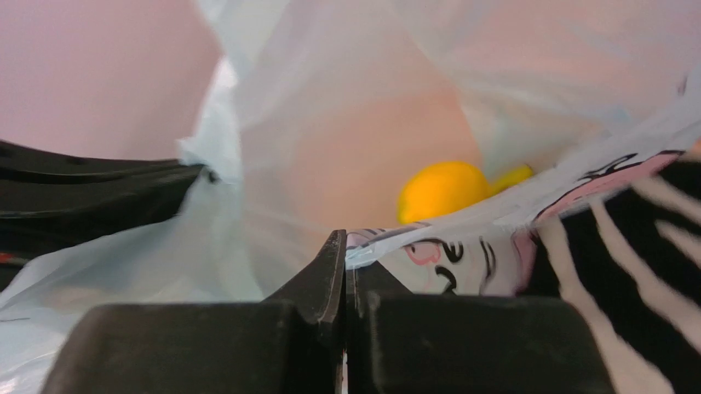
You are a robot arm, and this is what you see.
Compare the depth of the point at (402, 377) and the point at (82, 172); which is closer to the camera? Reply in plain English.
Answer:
The point at (402, 377) is closer.
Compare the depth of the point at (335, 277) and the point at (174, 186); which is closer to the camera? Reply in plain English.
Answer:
The point at (335, 277) is closer.
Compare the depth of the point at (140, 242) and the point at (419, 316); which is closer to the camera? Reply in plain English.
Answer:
The point at (419, 316) is closer.
